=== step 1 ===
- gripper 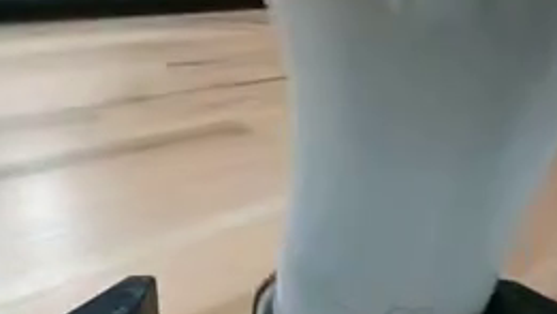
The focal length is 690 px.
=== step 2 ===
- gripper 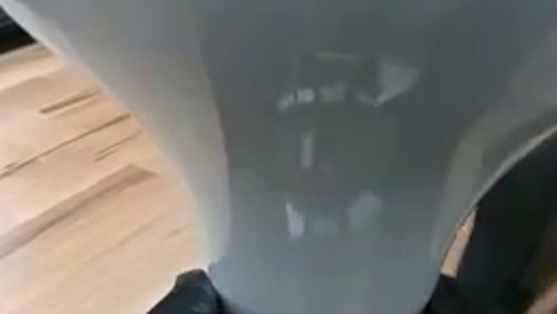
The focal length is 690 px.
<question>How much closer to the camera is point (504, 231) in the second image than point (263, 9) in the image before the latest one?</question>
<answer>487 mm.</answer>
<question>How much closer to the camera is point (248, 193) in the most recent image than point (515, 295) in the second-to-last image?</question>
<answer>23 mm.</answer>
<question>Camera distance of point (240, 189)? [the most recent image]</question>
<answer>Around 73 mm.</answer>
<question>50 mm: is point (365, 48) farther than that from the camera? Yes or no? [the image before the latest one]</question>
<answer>Yes.</answer>
